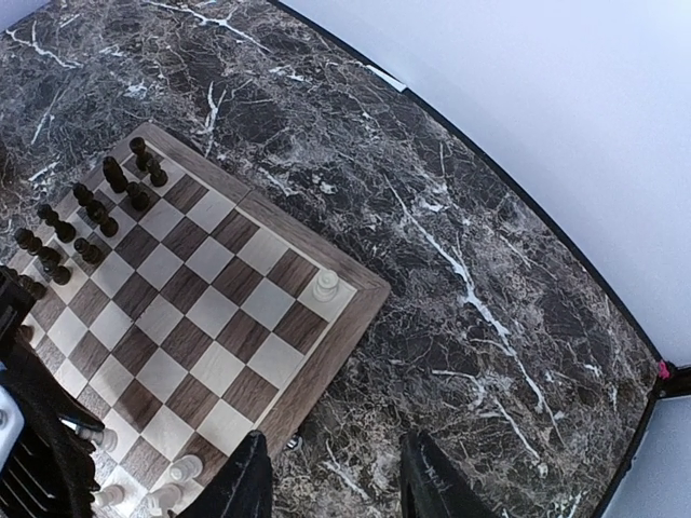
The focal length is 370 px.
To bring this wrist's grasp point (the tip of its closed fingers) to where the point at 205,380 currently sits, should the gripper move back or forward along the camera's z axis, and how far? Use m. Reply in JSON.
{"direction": "forward", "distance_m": 0.150}

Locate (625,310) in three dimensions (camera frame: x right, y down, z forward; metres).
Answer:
(0.371, 0.065, 0.370)

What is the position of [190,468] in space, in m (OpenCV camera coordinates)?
(-0.100, 0.145, 0.215)

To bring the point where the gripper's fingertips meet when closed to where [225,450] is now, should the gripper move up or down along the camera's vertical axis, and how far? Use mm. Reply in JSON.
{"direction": "down", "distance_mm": 81}

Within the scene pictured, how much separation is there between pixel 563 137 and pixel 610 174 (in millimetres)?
65

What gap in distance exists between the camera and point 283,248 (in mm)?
289

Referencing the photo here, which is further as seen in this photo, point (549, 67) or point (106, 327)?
point (549, 67)

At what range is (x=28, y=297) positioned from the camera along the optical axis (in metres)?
0.131

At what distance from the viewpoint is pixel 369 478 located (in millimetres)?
260

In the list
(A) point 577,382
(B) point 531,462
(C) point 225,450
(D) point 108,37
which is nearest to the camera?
(C) point 225,450

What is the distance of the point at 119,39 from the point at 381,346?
51.6 cm

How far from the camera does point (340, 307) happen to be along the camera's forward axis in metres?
0.277

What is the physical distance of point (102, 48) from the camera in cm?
38.3

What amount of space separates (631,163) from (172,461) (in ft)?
1.580

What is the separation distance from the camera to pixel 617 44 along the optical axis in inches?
8.76

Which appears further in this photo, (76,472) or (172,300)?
(172,300)

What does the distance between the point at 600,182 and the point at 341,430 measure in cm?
35.9

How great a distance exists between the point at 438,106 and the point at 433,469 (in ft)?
1.455

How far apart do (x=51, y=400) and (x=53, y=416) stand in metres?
0.078

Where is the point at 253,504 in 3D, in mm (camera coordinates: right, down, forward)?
(-20, 60, 76)

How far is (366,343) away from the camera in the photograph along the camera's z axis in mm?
301

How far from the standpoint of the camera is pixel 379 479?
26.1 cm

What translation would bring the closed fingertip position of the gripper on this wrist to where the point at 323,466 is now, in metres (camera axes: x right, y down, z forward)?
(-0.010, 0.110, 0.165)

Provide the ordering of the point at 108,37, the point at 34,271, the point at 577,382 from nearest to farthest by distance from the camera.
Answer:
the point at 34,271
the point at 577,382
the point at 108,37

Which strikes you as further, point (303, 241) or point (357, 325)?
point (303, 241)

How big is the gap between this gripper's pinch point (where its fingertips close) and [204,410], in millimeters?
177

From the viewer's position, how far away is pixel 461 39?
341 millimetres
